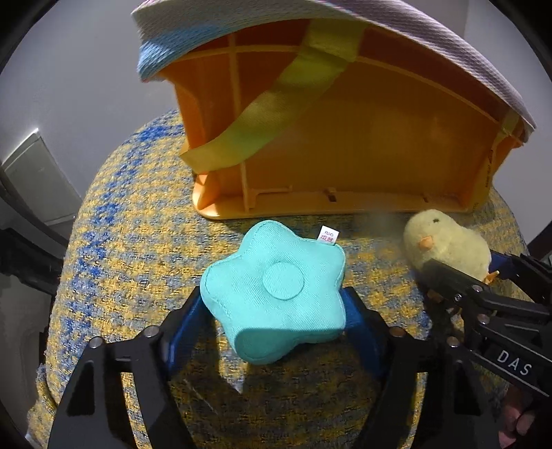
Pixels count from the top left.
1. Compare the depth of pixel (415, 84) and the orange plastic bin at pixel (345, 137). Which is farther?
the orange plastic bin at pixel (345, 137)
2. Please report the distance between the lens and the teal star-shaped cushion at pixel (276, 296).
0.097 m
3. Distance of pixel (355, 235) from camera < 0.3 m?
yep
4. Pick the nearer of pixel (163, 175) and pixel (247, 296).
pixel (247, 296)
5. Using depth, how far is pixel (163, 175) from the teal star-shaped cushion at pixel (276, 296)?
0.153 m
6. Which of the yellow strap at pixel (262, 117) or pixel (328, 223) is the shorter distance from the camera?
the yellow strap at pixel (262, 117)
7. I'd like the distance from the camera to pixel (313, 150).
0.114 m
